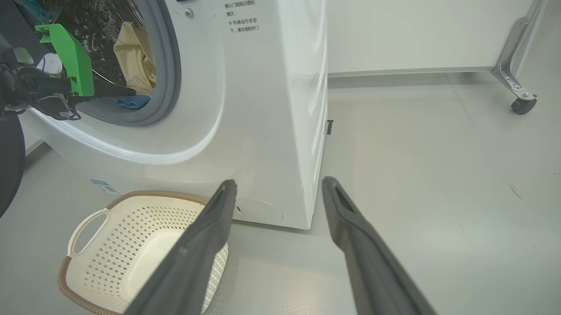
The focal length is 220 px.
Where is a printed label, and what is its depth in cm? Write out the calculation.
Position in the image: (236, 12)
Opposite edges: (225, 17), (257, 17)
Span in pixels = 257 - 225 = 32 px
True span: about 3.0 cm
Depth = focal length * true span / span in pixels = 220 * 3.0 / 32 = 20.6 cm
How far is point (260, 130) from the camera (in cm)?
28.8
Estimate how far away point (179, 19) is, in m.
0.223
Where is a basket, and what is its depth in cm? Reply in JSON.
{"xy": [106, 271], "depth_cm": 45.8}
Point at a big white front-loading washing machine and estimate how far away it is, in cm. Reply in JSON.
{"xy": [229, 124], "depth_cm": 29.4}
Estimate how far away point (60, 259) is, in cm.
56.9
